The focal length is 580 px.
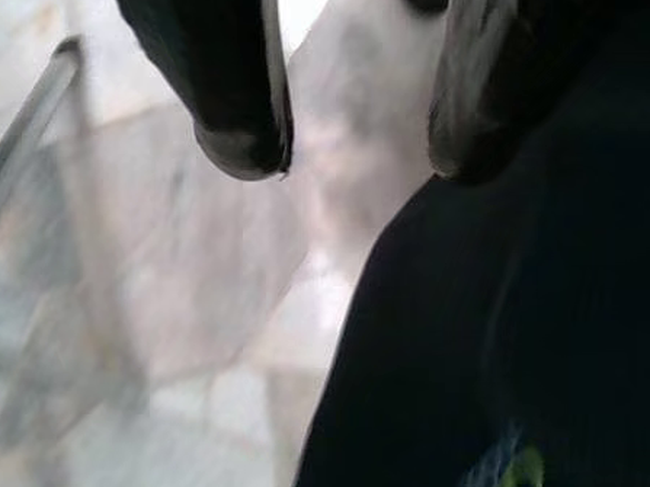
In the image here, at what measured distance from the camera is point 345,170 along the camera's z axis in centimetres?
63.2

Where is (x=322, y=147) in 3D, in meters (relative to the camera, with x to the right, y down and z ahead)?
(-0.003, -0.107, 0.629)

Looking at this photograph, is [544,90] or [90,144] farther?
[90,144]

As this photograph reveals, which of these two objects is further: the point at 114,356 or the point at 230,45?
the point at 114,356

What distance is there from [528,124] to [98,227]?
0.67 m

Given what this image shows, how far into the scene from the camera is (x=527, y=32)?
0.200 ft

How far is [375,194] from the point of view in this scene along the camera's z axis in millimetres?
634

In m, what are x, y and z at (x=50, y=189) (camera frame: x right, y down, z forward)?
(-0.318, -0.063, 0.666)

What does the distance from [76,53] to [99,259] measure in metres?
0.23

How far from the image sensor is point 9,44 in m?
0.63

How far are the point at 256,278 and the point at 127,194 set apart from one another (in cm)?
17.7

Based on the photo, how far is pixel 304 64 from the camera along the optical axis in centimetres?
61.0

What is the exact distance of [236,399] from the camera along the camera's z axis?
66.9 cm

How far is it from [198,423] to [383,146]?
38.6 cm

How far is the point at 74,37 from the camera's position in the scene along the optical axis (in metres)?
0.62

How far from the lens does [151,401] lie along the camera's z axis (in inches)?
27.41

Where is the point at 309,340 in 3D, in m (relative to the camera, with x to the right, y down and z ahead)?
(-0.017, 0.108, 0.651)

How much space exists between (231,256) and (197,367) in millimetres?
134

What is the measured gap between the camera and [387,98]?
61.2 centimetres

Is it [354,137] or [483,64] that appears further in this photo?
[354,137]

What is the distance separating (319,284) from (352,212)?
9.1cm
